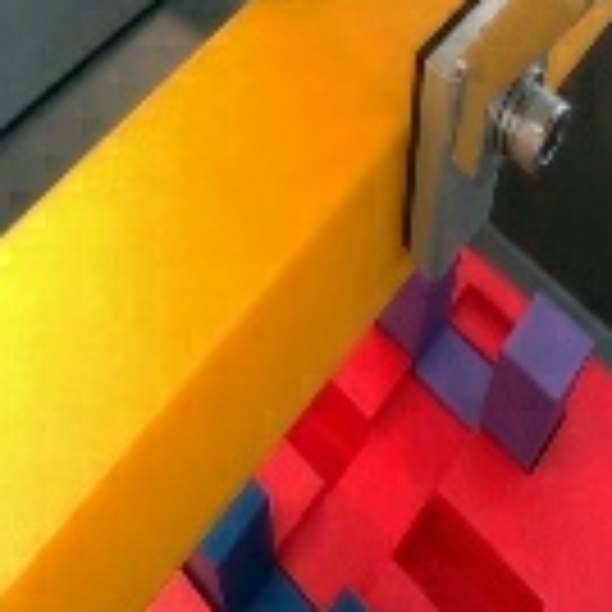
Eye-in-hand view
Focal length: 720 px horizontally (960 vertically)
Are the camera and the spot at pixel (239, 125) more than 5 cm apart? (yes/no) Yes
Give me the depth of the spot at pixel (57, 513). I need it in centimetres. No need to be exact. ~9 cm
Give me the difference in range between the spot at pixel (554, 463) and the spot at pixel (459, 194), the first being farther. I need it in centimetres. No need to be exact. ~22 cm
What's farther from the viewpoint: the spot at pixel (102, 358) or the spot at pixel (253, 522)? The spot at pixel (253, 522)
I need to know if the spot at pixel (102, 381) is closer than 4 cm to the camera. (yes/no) No
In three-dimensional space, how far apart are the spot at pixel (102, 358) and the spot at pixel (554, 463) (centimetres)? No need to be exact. ~29 cm
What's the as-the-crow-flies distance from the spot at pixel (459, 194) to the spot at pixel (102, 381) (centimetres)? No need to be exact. ~6 cm
